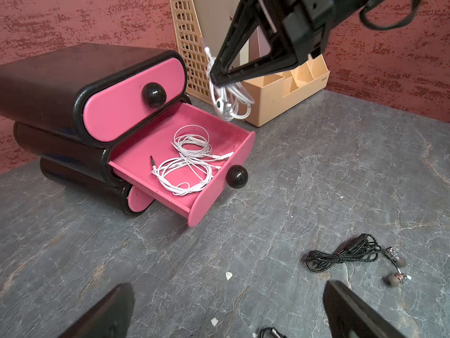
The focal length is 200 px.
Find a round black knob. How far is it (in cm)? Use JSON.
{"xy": [152, 92], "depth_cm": 25.3}
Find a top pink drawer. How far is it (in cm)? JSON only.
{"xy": [116, 108], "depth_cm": 23.4}
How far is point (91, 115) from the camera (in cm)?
21.0
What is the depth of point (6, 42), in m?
0.362
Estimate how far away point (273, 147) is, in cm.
43.7
